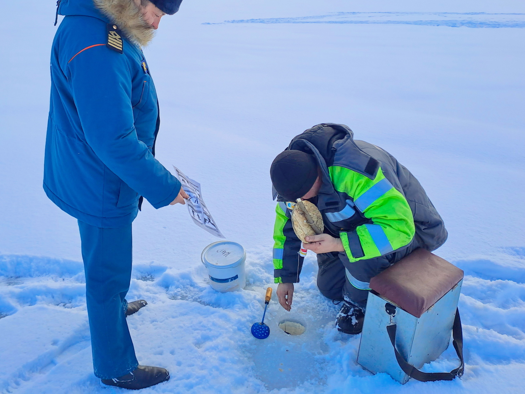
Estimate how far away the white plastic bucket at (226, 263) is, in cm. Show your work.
Edges: (223, 240), (223, 292)
Real size: about 28.1 cm
Size in the image = 292 - 240 = 52 px
Focal length: about 400 px
Distance from the camera = focal length * real size / size in the image = 400 * 28.1 / 52 = 216.2 cm
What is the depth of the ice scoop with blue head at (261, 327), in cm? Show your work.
Edges: (267, 287), (264, 338)
Real size: about 24.6 cm
Size in the image = sqrt((267 - 264)^2 + (338 - 287)^2) = 51 px
Distance from the camera = focal length * real size / size in the image = 400 * 24.6 / 51 = 192.9 cm
